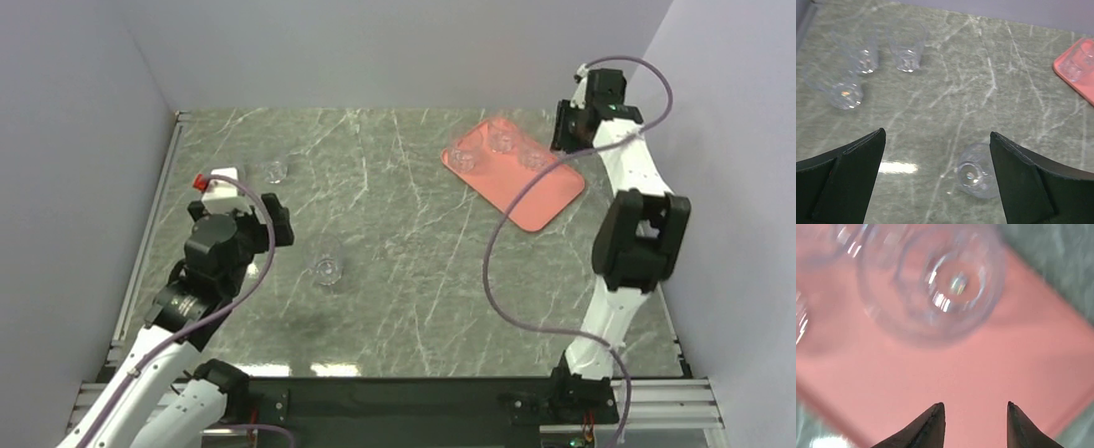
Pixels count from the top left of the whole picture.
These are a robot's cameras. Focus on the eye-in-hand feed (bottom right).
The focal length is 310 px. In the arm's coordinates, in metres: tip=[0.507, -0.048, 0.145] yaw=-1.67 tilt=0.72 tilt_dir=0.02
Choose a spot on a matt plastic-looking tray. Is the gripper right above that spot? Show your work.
Matt plastic-looking tray: at (1043, 350)
Spot straight below the gripper: (995, 370)
Offset right in the picture ≈ 0.039 m
Offset up in the picture ≈ 0.018 m
Picture right, in the arm's axes = (cos(yaw), sin(yaw)) = (cos(-1.67), sin(-1.67)) = (-0.099, -0.995)
Picture up, in the arm's axes = (-sin(yaw), cos(yaw)) = (0.995, -0.099)
Move = offset right * picture right + offset up * picture up = 0.039 * (-0.099, -0.995) + 0.018 * (0.995, -0.099) = (0.014, -0.041) m
Goal = tip + move = (0.507, -0.048) + (0.014, -0.041) = (0.521, -0.089) m
Distance to move = sqrt(0.014^2 + (-0.041)^2) = 0.043 m
Lined up (within 0.02 m)? 0.043 >= 0.02, so no
